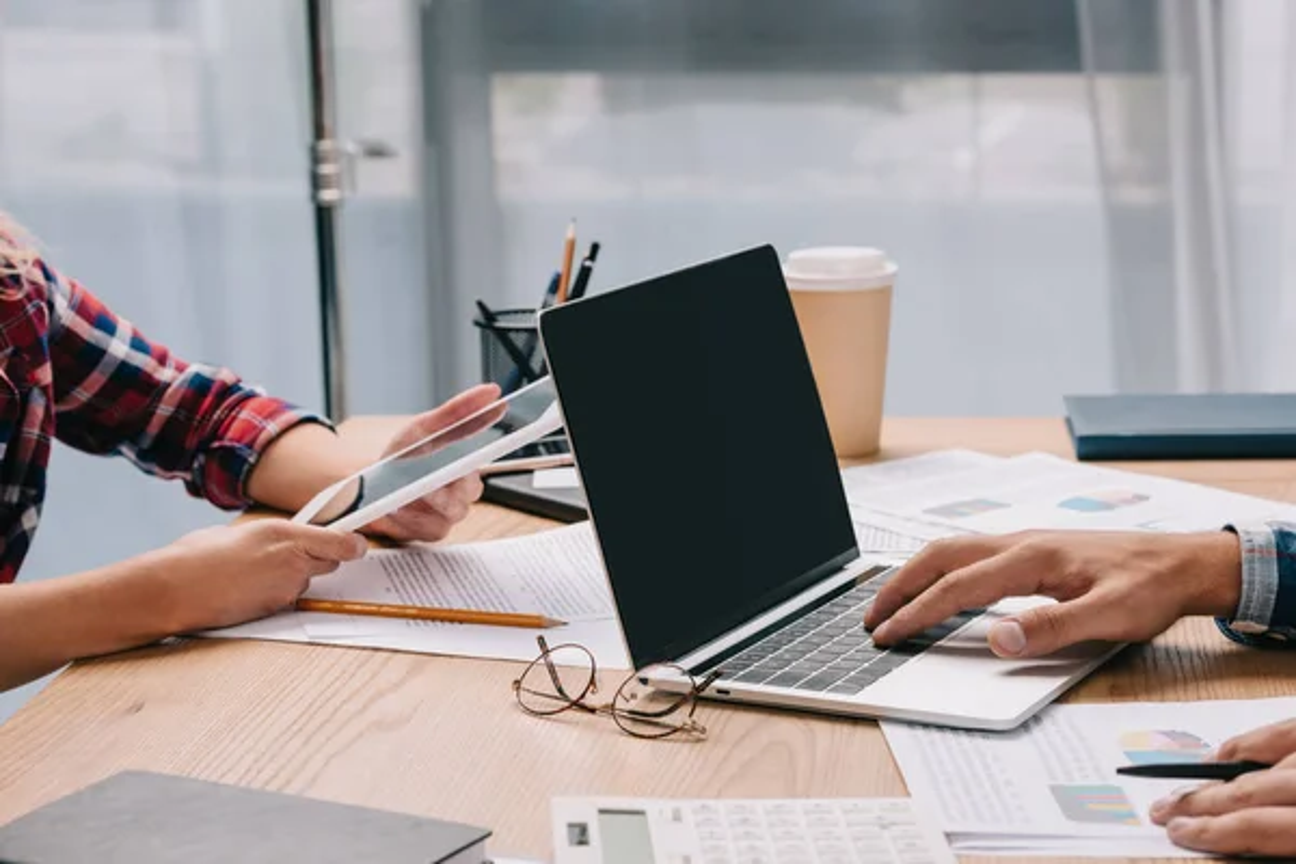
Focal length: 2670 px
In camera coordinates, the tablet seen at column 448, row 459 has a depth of 180.9 centimeters.
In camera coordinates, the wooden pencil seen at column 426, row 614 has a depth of 172.5 centimeters.
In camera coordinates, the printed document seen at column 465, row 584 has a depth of 180.2 centimeters.
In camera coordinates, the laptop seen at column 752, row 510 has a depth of 168.5 centimeters.
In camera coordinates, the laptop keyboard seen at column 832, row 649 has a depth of 161.6 centimeters.
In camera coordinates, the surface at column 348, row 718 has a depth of 155.8 centimeters.
